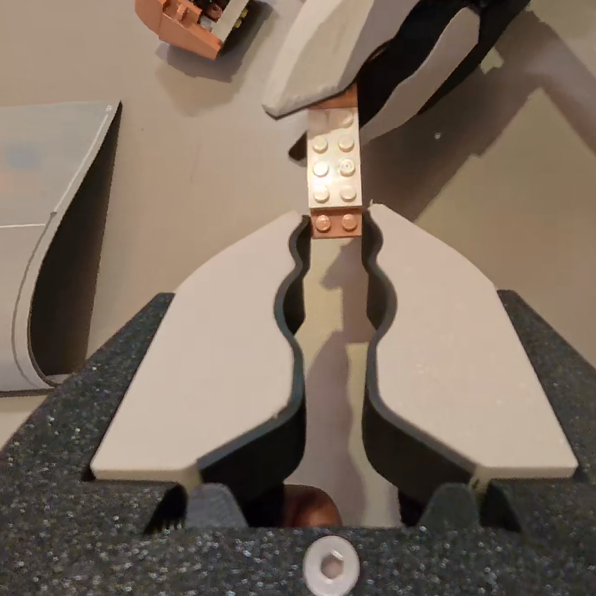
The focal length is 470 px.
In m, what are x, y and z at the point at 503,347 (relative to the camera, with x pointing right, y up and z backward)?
(0.036, -0.008, -0.080)

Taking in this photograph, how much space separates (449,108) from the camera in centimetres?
23.8

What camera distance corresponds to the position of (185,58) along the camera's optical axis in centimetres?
27.1

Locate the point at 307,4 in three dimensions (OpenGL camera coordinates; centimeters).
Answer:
(0.3, 8.0, -12.0)

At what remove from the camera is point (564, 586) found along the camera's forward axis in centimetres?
5.0

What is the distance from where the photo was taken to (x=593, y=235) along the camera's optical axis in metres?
0.21

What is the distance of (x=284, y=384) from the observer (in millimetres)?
78

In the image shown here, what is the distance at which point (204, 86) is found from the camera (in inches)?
10.41

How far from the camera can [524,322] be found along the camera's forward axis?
85 mm

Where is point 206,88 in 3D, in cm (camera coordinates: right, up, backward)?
(-5.1, 12.1, -26.4)

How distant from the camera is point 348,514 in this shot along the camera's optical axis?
8.17 inches

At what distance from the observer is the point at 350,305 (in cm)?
22.6

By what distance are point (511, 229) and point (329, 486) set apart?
146 mm
